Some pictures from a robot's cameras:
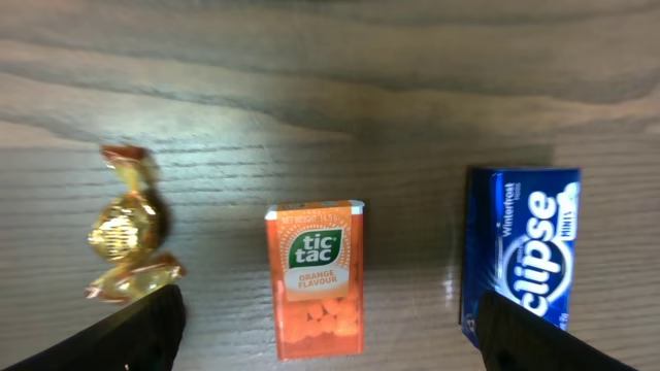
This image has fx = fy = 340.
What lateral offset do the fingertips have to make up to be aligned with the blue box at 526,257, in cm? Right 7.7 centimeters.
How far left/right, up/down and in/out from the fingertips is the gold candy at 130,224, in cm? Left 7.5 centimeters, up 0.6 centimeters, forward 3.0 centimeters.
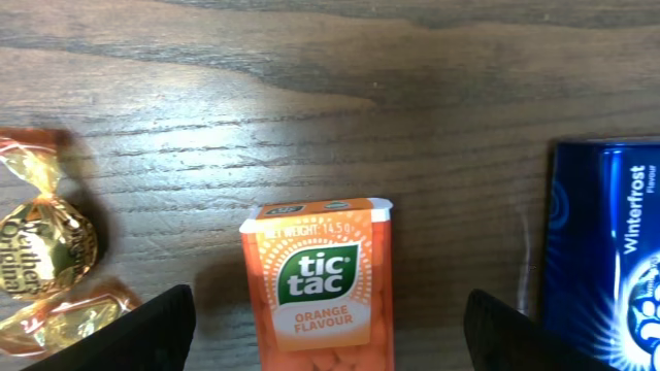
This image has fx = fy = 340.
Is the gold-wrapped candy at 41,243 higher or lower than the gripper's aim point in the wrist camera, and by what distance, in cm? Up 2.4 centimeters.
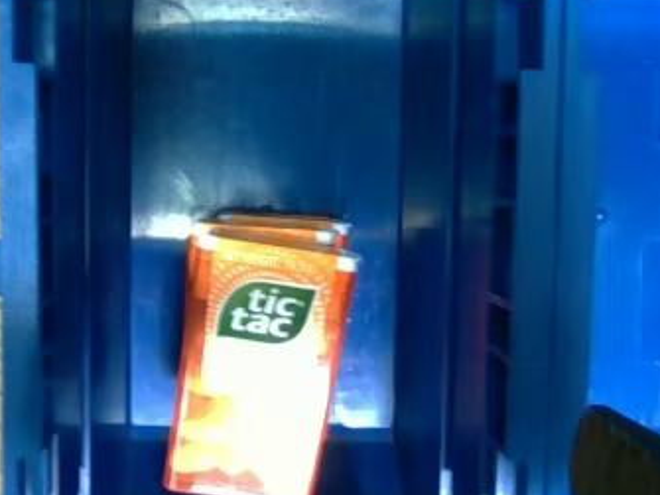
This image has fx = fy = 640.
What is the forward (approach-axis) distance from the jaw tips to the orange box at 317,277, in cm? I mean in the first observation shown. 3.0 centimeters.
